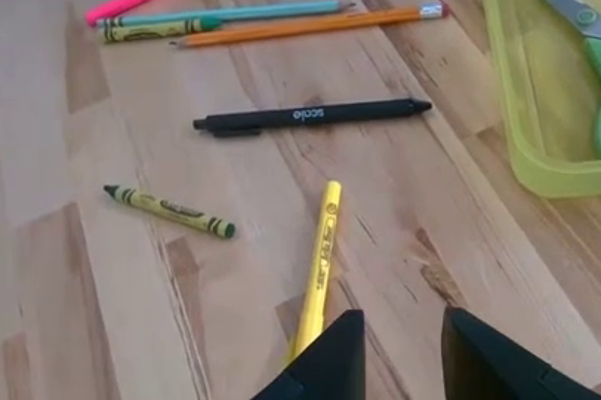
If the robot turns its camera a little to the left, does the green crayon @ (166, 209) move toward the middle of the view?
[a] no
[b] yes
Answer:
b
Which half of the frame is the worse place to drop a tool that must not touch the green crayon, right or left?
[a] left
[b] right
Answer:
a
